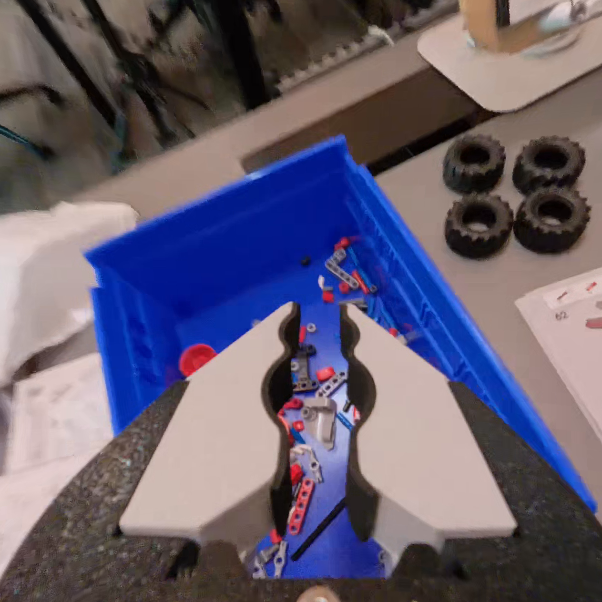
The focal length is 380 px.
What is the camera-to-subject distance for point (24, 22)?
99.36 inches

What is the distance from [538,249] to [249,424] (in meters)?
0.334

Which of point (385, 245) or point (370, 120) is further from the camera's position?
point (370, 120)

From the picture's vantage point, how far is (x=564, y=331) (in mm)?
291

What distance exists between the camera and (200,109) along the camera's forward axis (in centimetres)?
174.0

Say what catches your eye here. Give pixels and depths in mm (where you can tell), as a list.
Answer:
- blue parts bin (220, 247): 332 mm
- tyres (544, 231): 312 mm
- grey table (483, 317)

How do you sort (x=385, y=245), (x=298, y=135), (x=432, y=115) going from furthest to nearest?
1. (x=298, y=135)
2. (x=432, y=115)
3. (x=385, y=245)

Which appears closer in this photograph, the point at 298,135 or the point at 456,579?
the point at 456,579

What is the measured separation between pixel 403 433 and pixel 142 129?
196.5 centimetres

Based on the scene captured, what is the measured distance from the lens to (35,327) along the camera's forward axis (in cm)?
36.6

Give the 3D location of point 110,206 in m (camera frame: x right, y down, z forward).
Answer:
(-0.197, -0.095, 0.431)

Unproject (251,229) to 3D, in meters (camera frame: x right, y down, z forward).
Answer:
(-0.039, -0.056, 0.331)

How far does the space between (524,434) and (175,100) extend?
6.418 ft

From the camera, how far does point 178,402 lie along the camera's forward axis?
89 millimetres

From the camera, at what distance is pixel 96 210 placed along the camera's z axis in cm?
43.1

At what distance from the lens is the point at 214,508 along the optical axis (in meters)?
0.063

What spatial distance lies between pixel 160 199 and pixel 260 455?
17.50 inches

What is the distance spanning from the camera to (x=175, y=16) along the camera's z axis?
6.366 ft
